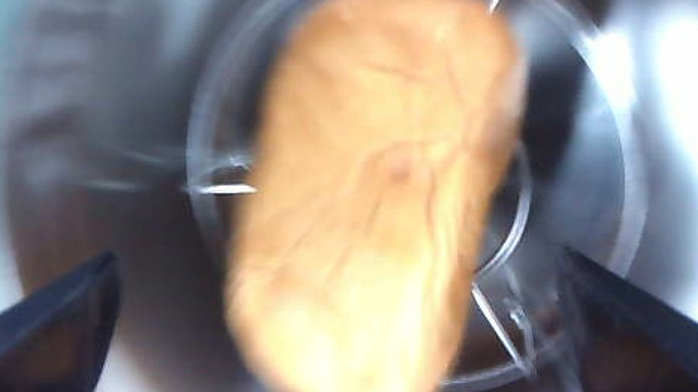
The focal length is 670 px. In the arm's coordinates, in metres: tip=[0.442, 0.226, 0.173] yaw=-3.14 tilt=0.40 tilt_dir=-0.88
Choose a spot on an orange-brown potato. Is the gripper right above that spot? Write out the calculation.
Orange-brown potato: at (371, 219)
Going straight down, the gripper lands at: (361, 251)
Error right in the picture: about 0.002 m
Error up in the picture: about 0.007 m
Picture right, in the arm's axes = (cos(yaw), sin(yaw)) = (cos(-3.14), sin(-3.14)) = (-1.000, -0.002)
Picture up, in the arm's axes = (-sin(yaw), cos(yaw)) = (0.002, -1.000)
Move = error right * picture right + error up * picture up = 0.002 * (-1.000, -0.002) + 0.007 * (0.002, -1.000) = (-0.002, -0.007) m
Target = tip + move = (0.442, 0.226) + (-0.002, -0.007) = (0.440, 0.219) m
Length of the move = sqrt((-0.002)^2 + (-0.007)^2) = 0.007 m
Lined up (within 0.02 m)? 0.007 < 0.02, so yes
